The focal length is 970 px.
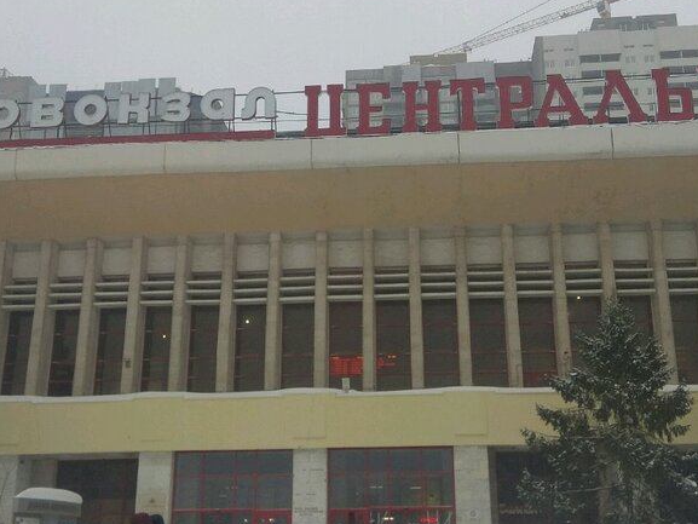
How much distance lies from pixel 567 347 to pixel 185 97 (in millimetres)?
19003

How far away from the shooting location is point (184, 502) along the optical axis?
119 ft

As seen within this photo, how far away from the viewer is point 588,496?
29981mm

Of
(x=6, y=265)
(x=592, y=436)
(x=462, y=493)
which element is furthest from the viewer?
(x=6, y=265)

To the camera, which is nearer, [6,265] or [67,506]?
[67,506]

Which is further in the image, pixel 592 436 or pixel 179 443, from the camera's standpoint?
pixel 179 443

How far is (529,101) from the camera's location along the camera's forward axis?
127 ft

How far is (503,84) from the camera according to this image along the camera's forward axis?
38746 millimetres

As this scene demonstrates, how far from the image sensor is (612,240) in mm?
39959

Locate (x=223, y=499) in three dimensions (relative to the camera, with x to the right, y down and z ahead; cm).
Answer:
(-461, 869, 3623)

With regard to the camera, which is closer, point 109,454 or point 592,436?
point 592,436

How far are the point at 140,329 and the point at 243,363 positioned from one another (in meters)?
4.47

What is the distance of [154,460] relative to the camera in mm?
36458

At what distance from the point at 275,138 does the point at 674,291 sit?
17.2 m

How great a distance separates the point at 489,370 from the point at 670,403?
12532 mm

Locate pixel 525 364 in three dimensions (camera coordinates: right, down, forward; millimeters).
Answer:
(7231, 4194, 39905)

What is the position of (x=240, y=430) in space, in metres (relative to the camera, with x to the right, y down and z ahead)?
(-4.01, 6.20, 36.33)

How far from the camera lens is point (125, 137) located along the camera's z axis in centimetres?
3971

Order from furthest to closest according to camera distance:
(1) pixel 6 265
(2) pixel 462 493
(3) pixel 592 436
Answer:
(1) pixel 6 265
(2) pixel 462 493
(3) pixel 592 436

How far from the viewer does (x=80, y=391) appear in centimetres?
3948

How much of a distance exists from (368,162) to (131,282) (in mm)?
11257

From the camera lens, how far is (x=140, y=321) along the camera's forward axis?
1601 inches

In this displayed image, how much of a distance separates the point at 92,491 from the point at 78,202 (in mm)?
11858
